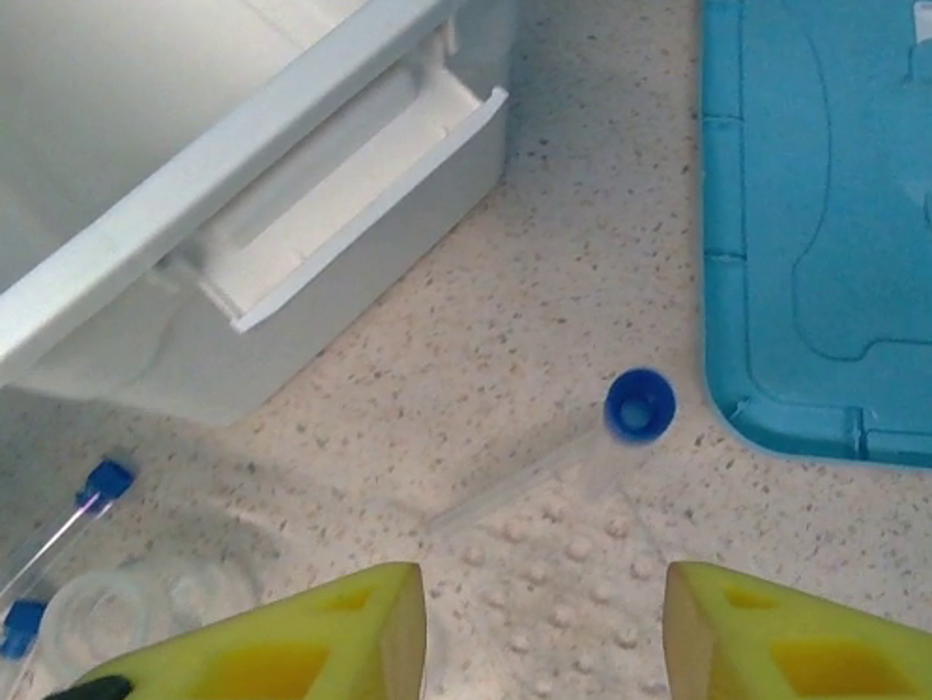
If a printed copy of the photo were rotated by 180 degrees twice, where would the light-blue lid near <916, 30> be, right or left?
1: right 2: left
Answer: 1: right
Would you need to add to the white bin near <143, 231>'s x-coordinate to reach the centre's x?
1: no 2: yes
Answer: 2: yes
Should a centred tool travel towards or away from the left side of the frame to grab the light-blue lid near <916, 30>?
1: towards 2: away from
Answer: 2: away from
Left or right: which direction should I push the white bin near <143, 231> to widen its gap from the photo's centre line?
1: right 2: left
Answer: 2: left
